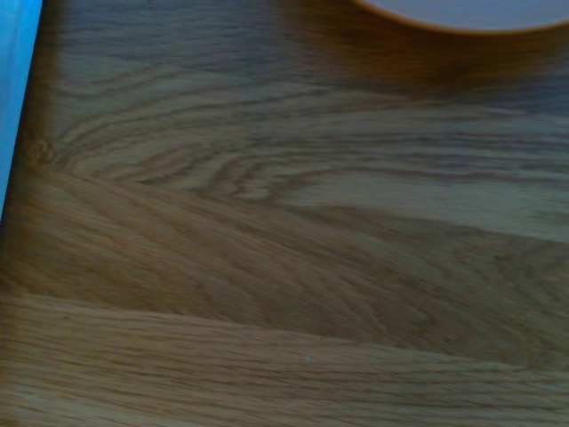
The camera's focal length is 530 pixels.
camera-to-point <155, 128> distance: 7.8 inches
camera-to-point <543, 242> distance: 7.5 inches
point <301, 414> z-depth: 7.3 inches
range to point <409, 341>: 7.4 inches
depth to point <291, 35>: 7.8 inches
